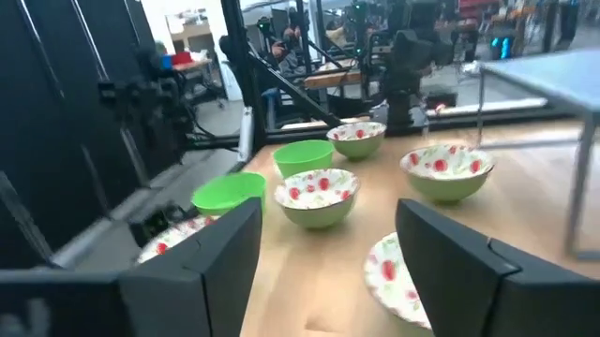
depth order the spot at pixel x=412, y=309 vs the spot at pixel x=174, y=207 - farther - The spot at pixel x=174, y=207
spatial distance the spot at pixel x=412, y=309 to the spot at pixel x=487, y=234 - 0.153 m
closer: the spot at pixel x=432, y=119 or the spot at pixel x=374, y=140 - The spot at pixel x=374, y=140
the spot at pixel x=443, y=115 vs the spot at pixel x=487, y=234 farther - The spot at pixel x=443, y=115
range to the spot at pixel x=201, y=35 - 3.094 m
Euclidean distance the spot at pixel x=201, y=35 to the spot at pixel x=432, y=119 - 2.985 m
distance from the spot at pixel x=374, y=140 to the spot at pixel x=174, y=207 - 0.381 m
